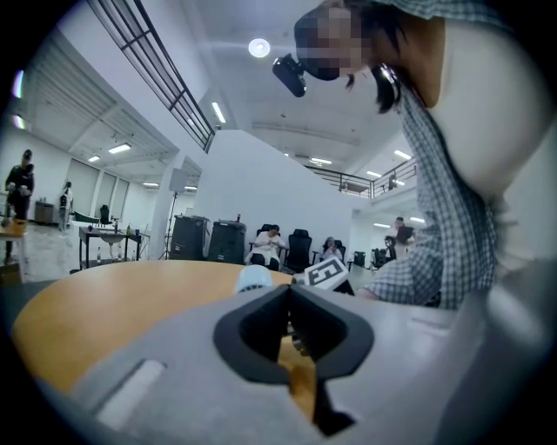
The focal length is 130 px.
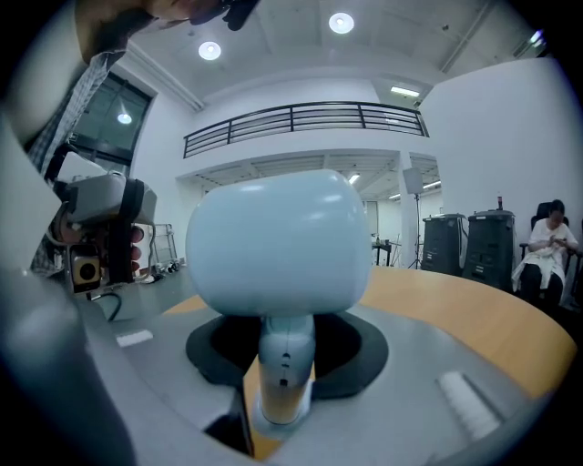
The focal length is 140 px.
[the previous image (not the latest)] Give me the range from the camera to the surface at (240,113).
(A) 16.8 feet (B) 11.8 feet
(B)
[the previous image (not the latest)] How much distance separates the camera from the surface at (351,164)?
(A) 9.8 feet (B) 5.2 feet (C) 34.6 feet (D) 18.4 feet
(D)
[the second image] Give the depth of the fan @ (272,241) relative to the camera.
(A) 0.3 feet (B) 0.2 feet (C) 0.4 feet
(B)
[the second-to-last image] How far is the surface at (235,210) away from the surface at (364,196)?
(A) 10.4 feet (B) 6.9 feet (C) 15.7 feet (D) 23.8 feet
(C)
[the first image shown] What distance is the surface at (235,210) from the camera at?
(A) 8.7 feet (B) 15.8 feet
(A)
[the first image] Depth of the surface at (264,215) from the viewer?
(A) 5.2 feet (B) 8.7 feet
(B)
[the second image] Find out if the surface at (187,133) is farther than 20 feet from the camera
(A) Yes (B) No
(B)
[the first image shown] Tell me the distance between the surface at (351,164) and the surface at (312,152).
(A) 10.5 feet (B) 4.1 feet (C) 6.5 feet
(C)
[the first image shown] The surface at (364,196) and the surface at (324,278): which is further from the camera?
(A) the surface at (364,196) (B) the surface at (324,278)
(A)
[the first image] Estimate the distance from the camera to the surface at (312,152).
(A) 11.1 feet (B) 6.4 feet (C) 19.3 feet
(C)
